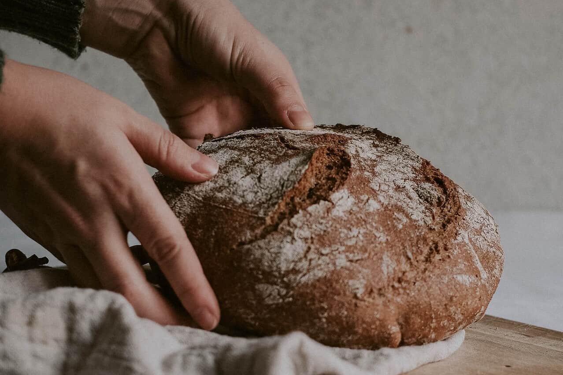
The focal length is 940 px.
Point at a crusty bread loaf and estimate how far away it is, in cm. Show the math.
Location: (339, 238)
Edge pixels: (157, 183), (498, 278)
Span in the image = sqrt((498 - 157)^2 + (278 - 183)^2) = 354 px
True span ≈ 19.5 cm
Depth = focal length * true span / span in the image = 940 * 19.5 / 354 = 51.8 cm
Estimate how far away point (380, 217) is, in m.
0.521
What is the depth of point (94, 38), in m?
0.692
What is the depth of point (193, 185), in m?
0.534
